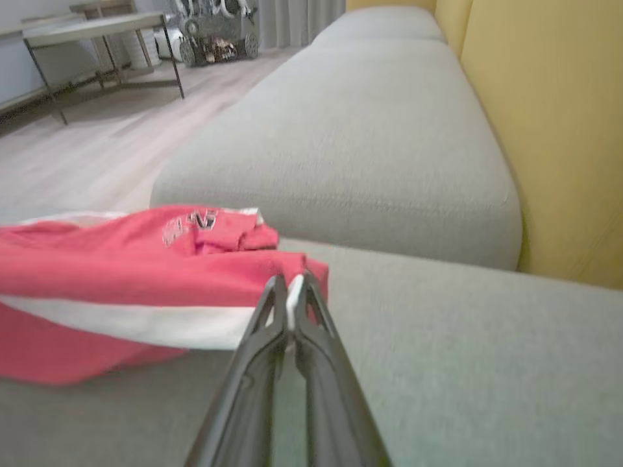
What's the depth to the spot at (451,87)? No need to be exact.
72 centimetres

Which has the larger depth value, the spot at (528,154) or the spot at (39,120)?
The spot at (39,120)

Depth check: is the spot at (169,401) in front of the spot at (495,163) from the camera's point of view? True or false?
True

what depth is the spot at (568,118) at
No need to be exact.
40 centimetres

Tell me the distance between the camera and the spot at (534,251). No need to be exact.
44 centimetres

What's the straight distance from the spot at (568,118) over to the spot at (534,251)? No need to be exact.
16 centimetres

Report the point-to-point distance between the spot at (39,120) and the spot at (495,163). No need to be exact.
256 centimetres

